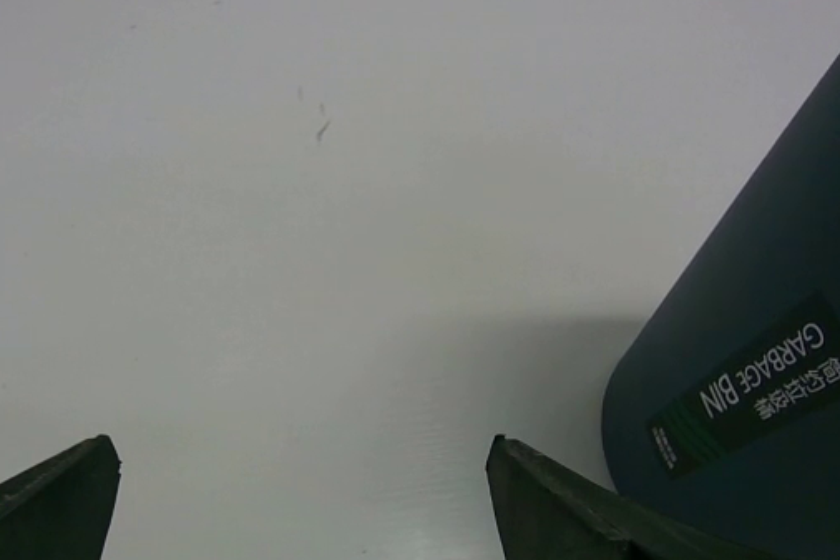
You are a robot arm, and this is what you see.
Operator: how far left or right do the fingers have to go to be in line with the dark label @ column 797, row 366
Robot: I'd say 13.7 cm to the right.
